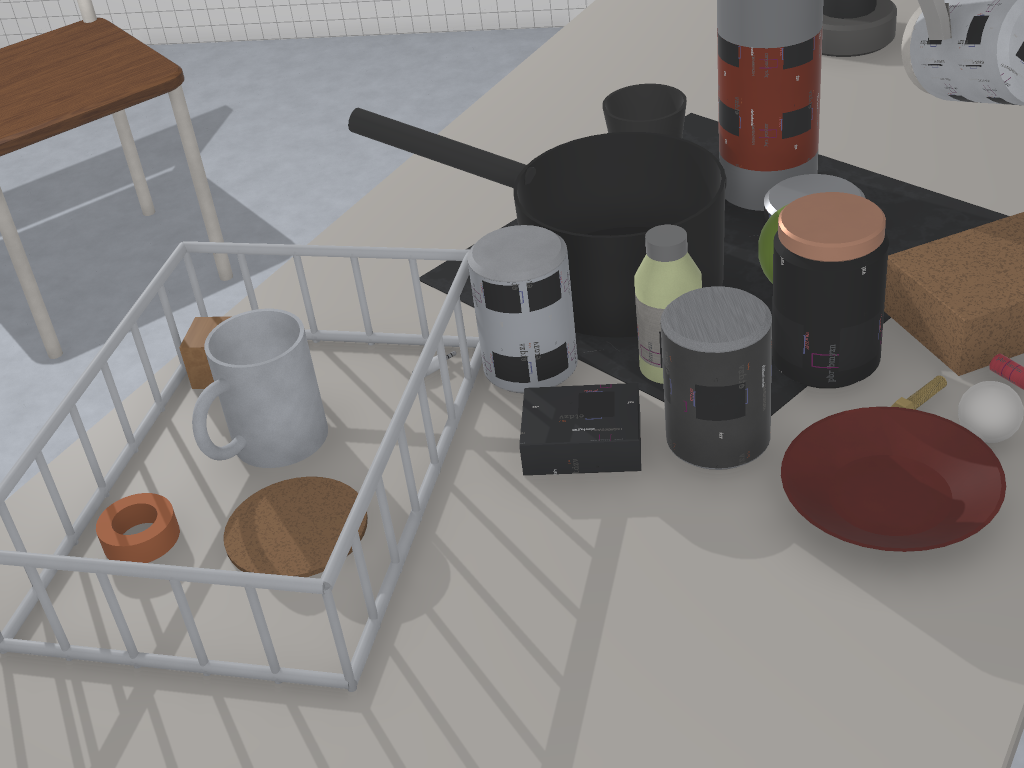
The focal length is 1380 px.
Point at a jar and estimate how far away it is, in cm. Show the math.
Location: (829, 289)
Edges: (829, 388), (831, 192)
Span in pixels = sqrt((831 - 829)^2 + (388 - 192)^2) = 196 px
Actual span: about 14.2 cm
Depth = focal length * actual span / span in pixels = 1380 * 14.2 / 196 = 100.0 cm
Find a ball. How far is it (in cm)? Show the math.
Location: (991, 411)
Edges: (975, 433), (1008, 386)
Span in pixels = sqrt((1008 - 975)^2 + (433 - 386)^2) = 57 px
Actual span: about 3.9 cm
Depth = focal length * actual span / span in pixels = 1380 * 3.9 / 57 = 94.4 cm
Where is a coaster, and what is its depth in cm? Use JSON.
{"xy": [290, 526], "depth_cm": 95.9}
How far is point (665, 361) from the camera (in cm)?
93.3
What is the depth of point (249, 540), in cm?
95.2
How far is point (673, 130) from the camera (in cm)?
122.9
